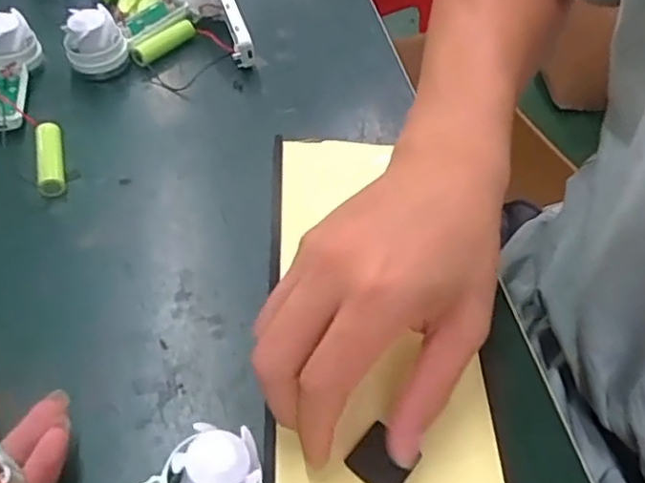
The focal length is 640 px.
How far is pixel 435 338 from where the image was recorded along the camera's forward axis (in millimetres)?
270

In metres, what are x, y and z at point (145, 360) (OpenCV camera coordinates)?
(-0.086, 0.058, 0.312)

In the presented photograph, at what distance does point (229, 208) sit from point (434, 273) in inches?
6.37

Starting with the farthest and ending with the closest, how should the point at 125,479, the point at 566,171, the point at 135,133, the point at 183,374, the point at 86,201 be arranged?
1. the point at 566,171
2. the point at 135,133
3. the point at 86,201
4. the point at 183,374
5. the point at 125,479

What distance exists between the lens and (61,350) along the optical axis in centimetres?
30.9

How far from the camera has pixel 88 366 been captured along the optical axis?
306mm

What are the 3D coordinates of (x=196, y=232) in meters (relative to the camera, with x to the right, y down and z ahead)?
(-0.071, -0.005, 0.362)

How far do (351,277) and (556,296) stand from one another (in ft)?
0.575

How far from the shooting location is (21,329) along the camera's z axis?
1.026ft

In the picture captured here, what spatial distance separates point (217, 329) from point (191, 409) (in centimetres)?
4.3

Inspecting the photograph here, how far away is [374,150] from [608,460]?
0.761 ft

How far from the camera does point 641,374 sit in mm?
316

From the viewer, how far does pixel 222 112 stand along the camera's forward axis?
1.424 feet

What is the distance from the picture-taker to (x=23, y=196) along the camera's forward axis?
0.368 meters

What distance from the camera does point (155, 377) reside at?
30.7 centimetres

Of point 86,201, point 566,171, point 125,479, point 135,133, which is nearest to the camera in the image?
point 125,479

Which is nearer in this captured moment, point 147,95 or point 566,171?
point 147,95

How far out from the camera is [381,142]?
42.1 centimetres

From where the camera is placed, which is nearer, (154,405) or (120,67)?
(154,405)

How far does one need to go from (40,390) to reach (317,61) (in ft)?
0.981

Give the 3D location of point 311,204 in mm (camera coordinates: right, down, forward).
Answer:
(-7, -24, 425)

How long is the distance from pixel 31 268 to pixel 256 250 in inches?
4.63

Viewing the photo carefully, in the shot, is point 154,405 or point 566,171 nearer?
point 154,405
